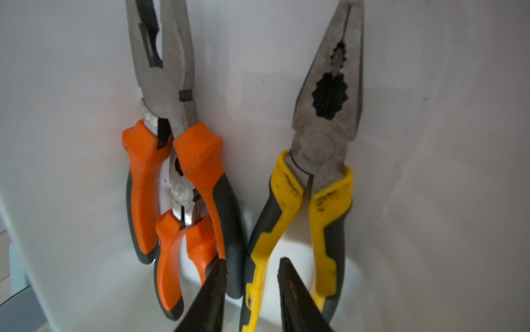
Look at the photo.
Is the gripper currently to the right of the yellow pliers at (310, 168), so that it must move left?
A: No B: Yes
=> A
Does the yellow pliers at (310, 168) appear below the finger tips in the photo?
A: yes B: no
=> B
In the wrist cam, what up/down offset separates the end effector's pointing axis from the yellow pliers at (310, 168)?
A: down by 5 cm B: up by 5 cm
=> B
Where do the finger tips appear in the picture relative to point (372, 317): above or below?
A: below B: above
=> B
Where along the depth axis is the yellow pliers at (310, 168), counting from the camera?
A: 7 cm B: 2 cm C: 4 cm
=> A
